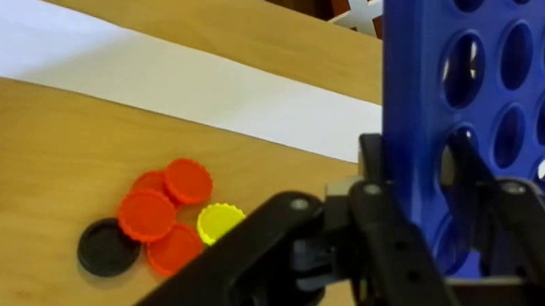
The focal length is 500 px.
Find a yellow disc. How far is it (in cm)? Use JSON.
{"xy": [222, 216], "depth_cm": 30.7}
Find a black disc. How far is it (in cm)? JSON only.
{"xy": [109, 250], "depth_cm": 26.6}
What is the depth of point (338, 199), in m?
0.13
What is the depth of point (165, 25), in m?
0.40
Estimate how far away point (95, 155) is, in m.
0.30
